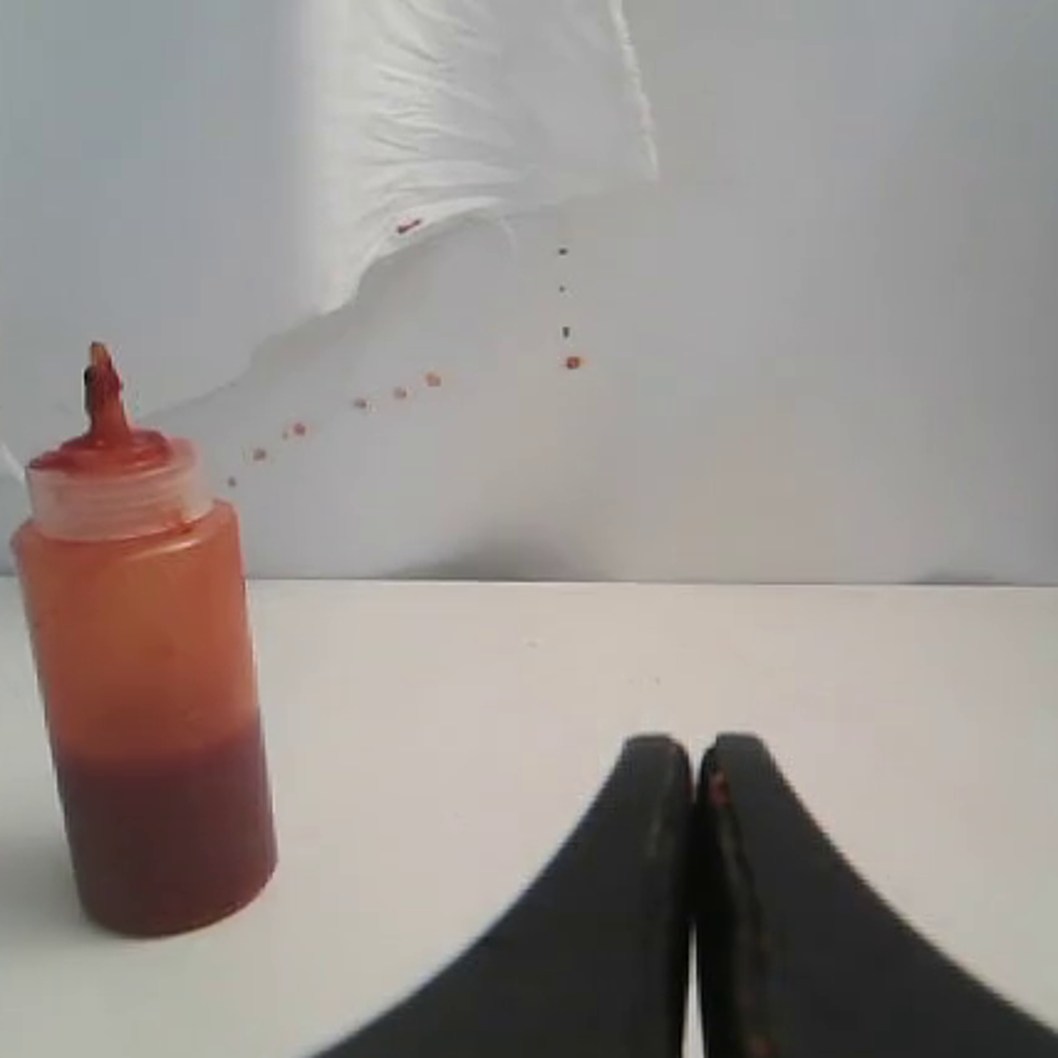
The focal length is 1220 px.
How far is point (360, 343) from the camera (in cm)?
70.7
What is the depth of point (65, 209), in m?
0.666
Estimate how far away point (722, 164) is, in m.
0.671
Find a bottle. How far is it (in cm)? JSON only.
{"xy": [144, 695], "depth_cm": 41.1}
